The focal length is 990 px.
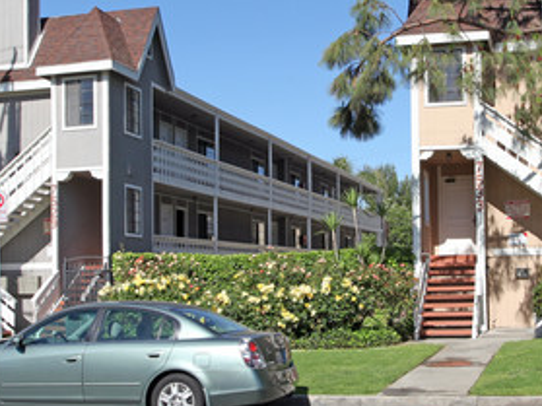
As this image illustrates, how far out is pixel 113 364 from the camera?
1120 cm

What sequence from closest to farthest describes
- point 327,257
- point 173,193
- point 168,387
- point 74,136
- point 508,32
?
point 168,387 < point 508,32 < point 327,257 < point 74,136 < point 173,193

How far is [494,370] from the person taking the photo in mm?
14453

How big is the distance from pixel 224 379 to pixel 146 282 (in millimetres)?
10251

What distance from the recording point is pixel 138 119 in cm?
2822

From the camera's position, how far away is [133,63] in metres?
27.5

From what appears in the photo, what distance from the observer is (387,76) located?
1828 centimetres

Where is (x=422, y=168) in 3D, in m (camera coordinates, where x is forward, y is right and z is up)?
(22.80, 3.53, 0.81)

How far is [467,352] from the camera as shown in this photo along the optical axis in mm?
17355

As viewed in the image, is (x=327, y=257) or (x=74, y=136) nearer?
(x=327, y=257)

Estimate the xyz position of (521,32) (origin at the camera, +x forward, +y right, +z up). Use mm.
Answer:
(18411, 4771, 3250)

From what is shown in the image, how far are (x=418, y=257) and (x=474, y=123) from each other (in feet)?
10.7

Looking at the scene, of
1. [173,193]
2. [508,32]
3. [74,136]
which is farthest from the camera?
[173,193]

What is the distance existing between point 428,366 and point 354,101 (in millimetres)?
5494

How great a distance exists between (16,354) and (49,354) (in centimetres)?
47

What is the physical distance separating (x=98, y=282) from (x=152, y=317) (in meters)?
14.7

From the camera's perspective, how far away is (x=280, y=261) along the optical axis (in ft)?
66.7

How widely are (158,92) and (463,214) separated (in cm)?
1058

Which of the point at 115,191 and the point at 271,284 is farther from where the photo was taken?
the point at 115,191

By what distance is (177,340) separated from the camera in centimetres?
1114

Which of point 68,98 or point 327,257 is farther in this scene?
point 68,98

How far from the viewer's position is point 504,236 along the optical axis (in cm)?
2285

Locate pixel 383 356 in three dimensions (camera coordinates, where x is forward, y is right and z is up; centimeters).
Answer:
(1660, 189, -256)
